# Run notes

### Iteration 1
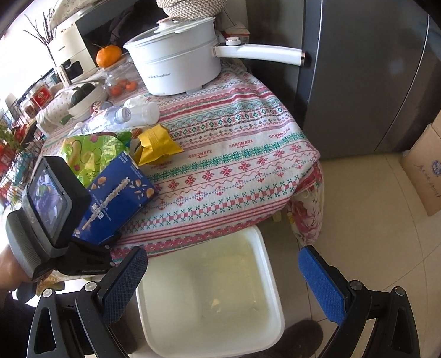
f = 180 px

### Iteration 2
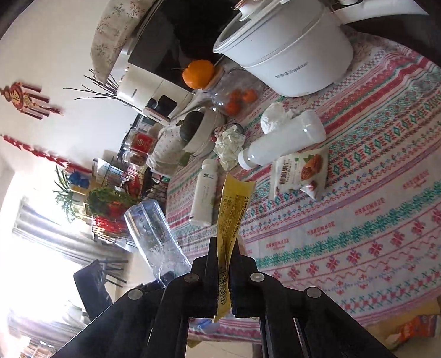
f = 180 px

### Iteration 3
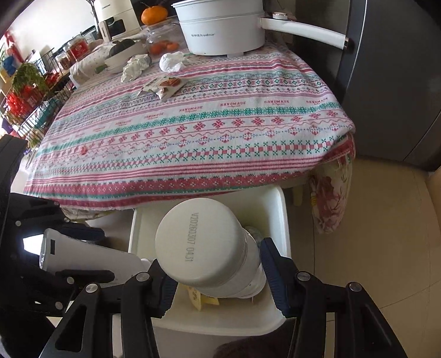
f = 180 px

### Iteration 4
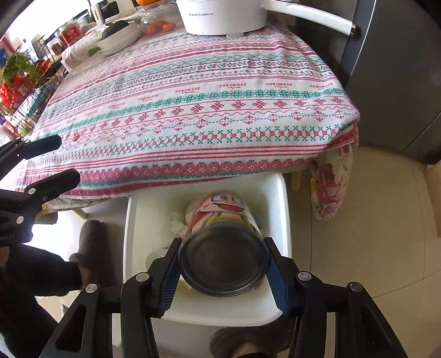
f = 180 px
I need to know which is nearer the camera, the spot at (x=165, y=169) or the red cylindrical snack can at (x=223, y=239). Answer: the red cylindrical snack can at (x=223, y=239)
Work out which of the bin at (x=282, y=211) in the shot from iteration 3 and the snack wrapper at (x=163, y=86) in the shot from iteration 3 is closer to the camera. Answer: the bin
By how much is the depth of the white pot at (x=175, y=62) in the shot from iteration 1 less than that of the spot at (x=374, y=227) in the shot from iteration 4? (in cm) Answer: 7.7 cm
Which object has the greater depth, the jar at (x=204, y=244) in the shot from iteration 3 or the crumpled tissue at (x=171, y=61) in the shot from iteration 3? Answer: the crumpled tissue
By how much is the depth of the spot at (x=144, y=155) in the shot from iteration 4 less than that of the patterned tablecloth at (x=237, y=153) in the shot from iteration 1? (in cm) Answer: 7.6 cm
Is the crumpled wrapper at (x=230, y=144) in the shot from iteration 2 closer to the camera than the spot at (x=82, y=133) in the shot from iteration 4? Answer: no
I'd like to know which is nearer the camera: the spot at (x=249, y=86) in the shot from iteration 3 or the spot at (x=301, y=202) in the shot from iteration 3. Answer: the spot at (x=249, y=86) in the shot from iteration 3
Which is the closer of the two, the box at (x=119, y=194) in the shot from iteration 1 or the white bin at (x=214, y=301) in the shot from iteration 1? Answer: the box
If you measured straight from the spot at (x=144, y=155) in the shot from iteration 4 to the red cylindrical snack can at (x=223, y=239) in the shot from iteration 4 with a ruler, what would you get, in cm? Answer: 16.8 cm
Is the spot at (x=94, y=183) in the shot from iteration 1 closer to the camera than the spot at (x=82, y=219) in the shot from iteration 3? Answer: yes
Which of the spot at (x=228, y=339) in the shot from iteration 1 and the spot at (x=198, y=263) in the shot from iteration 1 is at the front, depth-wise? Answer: the spot at (x=228, y=339) in the shot from iteration 1
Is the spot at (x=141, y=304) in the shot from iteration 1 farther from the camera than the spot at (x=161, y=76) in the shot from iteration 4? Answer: no
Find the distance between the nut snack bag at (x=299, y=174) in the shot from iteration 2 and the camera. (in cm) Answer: 23.0 cm
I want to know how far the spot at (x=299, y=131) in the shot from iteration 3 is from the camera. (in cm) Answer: 21.3 cm
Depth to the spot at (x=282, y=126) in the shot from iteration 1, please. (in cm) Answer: 30.8 cm
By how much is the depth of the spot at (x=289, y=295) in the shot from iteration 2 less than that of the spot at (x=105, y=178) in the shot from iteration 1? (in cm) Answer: 18.2 cm
